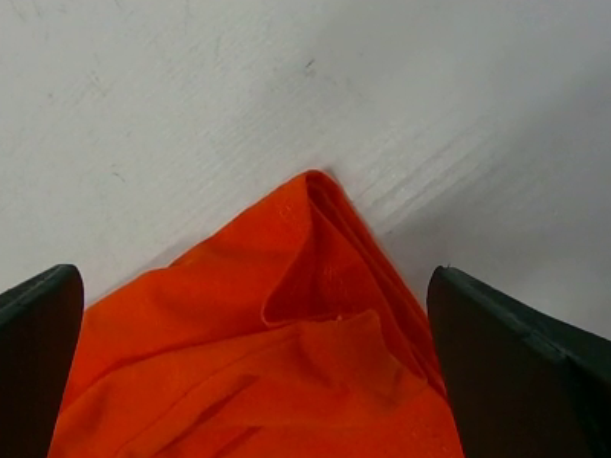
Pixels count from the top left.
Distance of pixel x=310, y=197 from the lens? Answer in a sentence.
Relative to the camera, pixel x=310, y=197 sits at a depth of 220 millimeters.

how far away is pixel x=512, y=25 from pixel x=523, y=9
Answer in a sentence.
As the crow flies, pixel x=523, y=9 to pixel x=512, y=25 is 6 millimeters.

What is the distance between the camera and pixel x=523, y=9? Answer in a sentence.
The z-distance from the camera to pixel x=523, y=9 is 195 millimeters.

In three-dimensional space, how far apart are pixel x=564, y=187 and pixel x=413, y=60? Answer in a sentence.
In the real scene, pixel x=564, y=187 and pixel x=413, y=60 are separated by 64 millimeters, point to point.

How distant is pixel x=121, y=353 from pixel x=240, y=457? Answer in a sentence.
In the real scene, pixel x=240, y=457 and pixel x=121, y=353 are separated by 64 millimeters, point to point.

